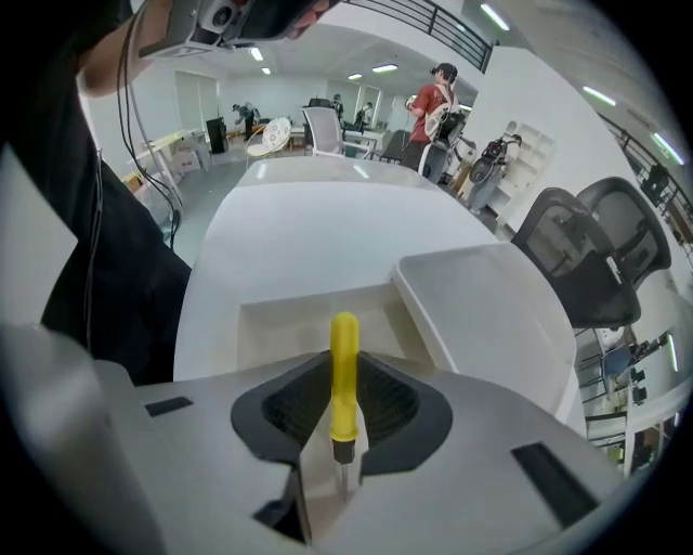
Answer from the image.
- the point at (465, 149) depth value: 2.10 m
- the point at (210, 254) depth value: 0.19 m
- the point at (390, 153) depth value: 1.39 m
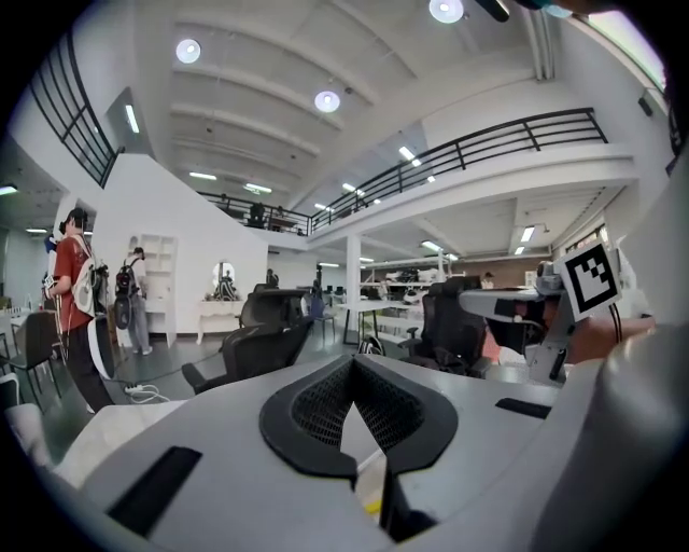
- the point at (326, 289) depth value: 6.45 m
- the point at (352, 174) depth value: 5.07 m
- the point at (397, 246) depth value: 5.15 m
